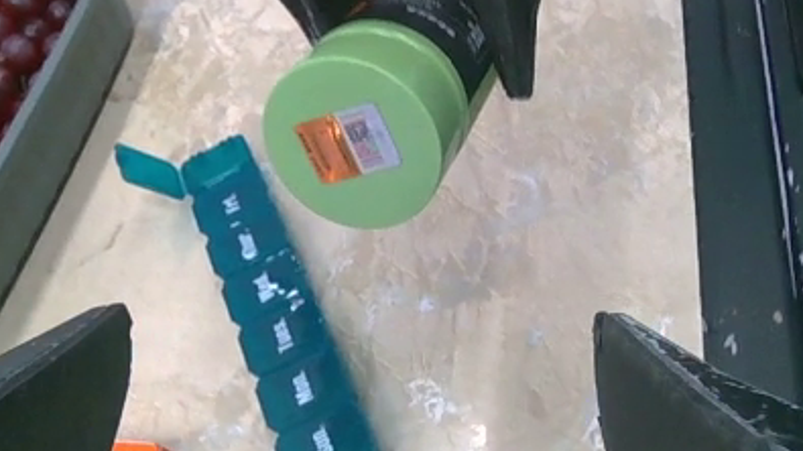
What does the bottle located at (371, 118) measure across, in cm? around 4.6 cm
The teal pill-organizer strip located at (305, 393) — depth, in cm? around 34.1 cm
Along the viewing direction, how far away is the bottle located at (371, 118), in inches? around 7.7 in
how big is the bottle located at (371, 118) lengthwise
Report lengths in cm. around 7.2 cm
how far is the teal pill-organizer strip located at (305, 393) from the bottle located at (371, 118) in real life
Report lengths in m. around 0.181 m
